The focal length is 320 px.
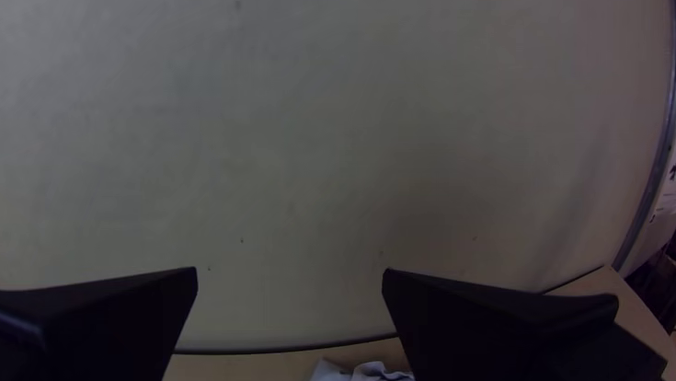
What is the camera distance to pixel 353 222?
1.102 feet

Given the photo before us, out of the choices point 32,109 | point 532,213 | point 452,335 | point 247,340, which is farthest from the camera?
point 532,213

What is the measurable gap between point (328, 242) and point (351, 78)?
6.71 inches

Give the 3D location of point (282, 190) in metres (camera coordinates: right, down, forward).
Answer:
(-0.052, 0.000, 0.296)

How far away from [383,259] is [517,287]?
12.73 inches

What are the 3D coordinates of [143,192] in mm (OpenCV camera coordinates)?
(-178, 2, 255)

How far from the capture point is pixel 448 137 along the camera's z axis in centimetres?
32.4

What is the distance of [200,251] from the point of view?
30.0 cm

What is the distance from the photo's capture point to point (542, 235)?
45.8 centimetres

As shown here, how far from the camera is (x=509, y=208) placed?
403 mm

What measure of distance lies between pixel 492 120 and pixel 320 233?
0.235 meters

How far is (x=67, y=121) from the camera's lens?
20.1 centimetres

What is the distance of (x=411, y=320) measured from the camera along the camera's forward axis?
8.9 centimetres

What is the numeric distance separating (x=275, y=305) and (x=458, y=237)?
0.247m

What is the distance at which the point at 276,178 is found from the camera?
0.289m

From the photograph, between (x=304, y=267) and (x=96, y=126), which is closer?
(x=96, y=126)

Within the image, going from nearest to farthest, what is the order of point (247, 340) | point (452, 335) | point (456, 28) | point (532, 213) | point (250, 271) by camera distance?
point (452, 335)
point (456, 28)
point (250, 271)
point (247, 340)
point (532, 213)

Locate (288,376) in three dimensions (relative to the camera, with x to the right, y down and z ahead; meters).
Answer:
(-0.055, 0.237, 0.351)

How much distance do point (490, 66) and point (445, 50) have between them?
0.066m

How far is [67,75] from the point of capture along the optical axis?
185 millimetres

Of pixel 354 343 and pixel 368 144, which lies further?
pixel 354 343

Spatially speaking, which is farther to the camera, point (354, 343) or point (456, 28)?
point (354, 343)

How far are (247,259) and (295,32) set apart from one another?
0.229 metres
